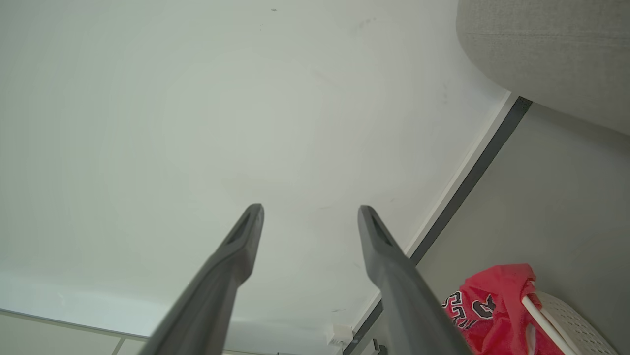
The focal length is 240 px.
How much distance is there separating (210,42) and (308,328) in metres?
1.057

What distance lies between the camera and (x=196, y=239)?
747mm

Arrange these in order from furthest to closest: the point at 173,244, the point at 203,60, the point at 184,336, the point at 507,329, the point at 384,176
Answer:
the point at 173,244
the point at 384,176
the point at 203,60
the point at 507,329
the point at 184,336

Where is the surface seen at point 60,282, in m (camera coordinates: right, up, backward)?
(-0.943, -0.328, -0.850)

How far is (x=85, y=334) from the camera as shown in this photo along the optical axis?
29.44 inches

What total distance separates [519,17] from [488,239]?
503 mm

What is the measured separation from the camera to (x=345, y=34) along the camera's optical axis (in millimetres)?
458

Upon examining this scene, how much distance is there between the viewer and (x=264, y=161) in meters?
0.604

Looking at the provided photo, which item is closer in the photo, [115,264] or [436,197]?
[436,197]

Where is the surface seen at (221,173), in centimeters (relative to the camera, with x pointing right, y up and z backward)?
(-23.8, 5.5, -62.3)

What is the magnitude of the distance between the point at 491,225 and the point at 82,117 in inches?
39.10

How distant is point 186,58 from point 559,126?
2.514 feet

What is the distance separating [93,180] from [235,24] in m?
0.547

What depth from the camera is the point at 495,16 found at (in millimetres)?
253

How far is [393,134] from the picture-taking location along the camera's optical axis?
568 mm

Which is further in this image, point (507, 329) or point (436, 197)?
point (436, 197)

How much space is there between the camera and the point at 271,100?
525mm

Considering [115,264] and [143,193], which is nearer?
[143,193]

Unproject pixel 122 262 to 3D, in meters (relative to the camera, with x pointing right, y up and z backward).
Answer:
(-0.645, -0.227, -0.797)

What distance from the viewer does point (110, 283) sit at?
2.829 feet

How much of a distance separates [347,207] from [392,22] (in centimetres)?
43.4

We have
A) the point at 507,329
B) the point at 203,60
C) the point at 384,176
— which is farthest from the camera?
the point at 384,176

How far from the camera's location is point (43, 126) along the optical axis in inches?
21.10
